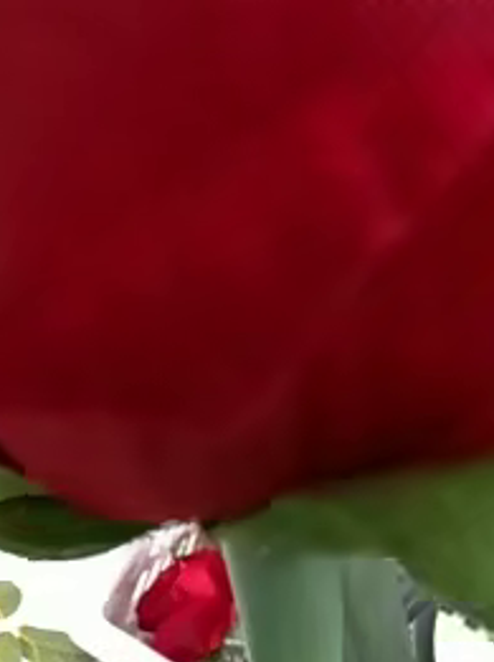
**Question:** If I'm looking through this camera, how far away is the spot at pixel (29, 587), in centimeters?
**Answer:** About 69.8 cm.

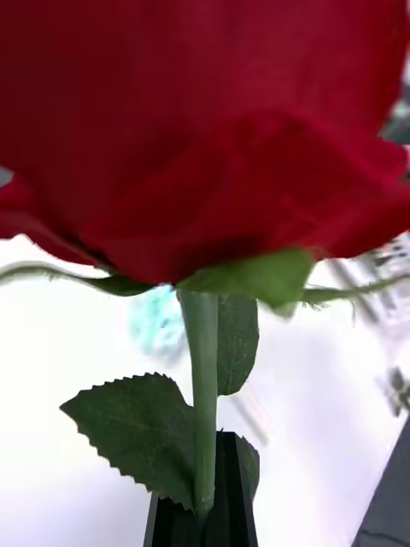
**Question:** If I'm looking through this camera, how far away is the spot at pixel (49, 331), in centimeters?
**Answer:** About 42.7 cm.

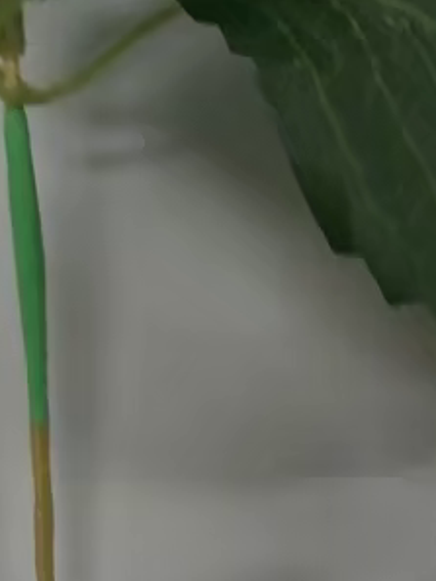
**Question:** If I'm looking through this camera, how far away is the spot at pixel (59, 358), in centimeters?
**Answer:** About 12.0 cm.

